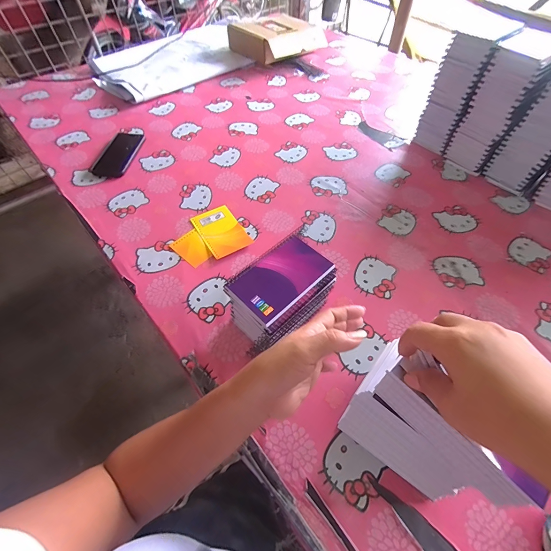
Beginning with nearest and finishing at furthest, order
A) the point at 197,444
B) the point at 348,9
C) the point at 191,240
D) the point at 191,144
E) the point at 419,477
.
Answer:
1. the point at 197,444
2. the point at 419,477
3. the point at 191,240
4. the point at 191,144
5. the point at 348,9

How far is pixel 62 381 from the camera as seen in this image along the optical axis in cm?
129.9

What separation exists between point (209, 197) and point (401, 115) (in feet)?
2.100

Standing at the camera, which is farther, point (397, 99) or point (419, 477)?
point (397, 99)

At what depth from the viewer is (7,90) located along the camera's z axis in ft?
3.203

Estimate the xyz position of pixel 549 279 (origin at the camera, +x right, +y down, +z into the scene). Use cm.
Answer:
(50.1, 0.6, 52.5)

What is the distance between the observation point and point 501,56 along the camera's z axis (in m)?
0.544

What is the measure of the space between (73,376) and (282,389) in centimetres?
142.7

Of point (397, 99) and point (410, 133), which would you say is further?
point (397, 99)

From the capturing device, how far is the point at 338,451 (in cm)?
37.5

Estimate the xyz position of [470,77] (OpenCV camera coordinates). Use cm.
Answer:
(40.9, -41.7, 60.4)

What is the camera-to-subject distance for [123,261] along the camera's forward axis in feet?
1.806

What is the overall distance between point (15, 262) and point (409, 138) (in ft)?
5.340

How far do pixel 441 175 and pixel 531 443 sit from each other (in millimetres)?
692

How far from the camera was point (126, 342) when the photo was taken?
1387 millimetres

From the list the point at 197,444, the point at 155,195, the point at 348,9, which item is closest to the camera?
the point at 197,444

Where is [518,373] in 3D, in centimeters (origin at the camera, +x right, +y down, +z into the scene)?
(13.4, 5.4, 15.9)

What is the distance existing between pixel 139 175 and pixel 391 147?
2.088ft

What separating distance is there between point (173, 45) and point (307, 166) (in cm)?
78.5

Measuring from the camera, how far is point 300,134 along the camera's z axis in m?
0.794

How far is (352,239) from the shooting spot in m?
0.581

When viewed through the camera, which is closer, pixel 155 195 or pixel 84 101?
pixel 155 195

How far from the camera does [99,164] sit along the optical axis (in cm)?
70.5
